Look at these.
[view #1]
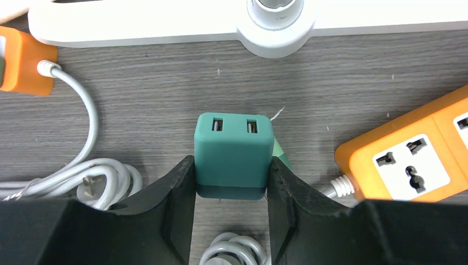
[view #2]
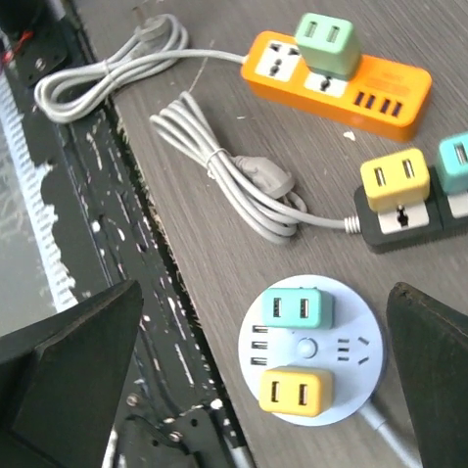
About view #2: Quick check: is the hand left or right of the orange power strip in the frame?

left

